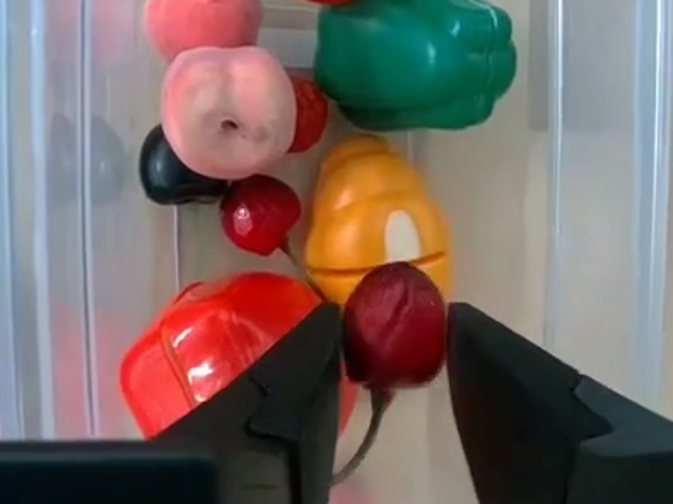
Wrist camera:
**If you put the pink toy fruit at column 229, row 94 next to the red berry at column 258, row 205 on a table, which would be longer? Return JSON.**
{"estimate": "pink toy fruit"}

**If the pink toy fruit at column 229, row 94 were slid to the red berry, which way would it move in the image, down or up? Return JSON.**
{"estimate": "down"}

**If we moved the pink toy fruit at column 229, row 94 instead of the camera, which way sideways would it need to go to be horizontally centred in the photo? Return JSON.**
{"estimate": "right"}

